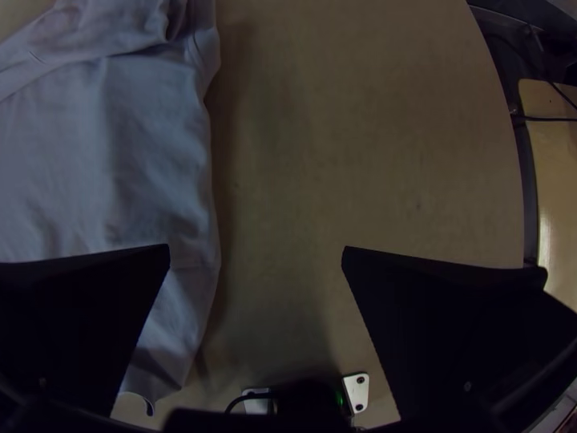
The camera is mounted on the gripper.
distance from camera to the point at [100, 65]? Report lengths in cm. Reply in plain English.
Somewhere near 17.2 cm.
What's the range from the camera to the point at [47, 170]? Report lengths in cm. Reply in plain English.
About 18.7 cm from the camera.
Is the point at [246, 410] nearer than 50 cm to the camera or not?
Yes
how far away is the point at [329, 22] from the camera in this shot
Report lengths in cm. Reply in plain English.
It's about 19.2 cm away.
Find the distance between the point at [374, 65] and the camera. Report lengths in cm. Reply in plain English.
Around 19.8 cm.
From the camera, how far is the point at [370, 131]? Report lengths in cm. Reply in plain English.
20.3 cm from the camera.
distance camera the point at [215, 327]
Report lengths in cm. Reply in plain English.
Roughly 21.1 cm from the viewpoint.
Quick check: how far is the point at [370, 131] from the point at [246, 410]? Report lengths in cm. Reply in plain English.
~26.9 cm
